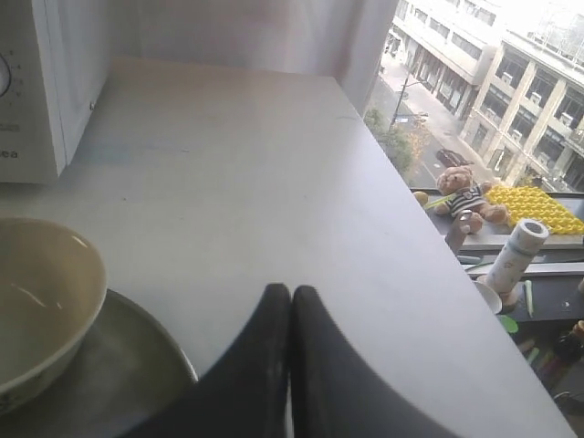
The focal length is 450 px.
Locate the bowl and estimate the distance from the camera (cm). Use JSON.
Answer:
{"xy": [36, 302], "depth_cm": 29.5}

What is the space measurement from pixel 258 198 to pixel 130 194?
0.392 ft

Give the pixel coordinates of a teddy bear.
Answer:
(464, 195)

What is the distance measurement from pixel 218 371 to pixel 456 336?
0.30 meters

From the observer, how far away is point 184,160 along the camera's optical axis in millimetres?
484

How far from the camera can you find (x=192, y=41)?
752 mm

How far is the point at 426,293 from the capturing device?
1.210 feet

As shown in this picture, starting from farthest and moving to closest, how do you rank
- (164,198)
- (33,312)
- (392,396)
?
(164,198)
(33,312)
(392,396)

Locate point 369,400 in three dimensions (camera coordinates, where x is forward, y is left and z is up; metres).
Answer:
(0.069, -0.012, -0.030)

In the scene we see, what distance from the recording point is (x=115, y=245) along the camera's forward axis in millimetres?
363

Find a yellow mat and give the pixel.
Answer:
(534, 208)

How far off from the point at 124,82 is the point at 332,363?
2.044 ft

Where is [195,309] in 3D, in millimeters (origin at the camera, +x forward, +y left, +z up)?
(322, 68, -79)

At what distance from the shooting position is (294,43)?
78.0cm

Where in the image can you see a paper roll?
(516, 256)

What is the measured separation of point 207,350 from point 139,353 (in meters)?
0.04

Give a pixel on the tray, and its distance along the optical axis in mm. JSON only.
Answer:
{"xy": [129, 366], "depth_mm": 272}

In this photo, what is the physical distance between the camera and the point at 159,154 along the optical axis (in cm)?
48.5

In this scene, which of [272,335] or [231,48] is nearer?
[272,335]

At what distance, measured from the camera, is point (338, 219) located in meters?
0.43

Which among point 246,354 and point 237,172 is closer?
point 246,354

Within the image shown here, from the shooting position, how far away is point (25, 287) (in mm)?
298
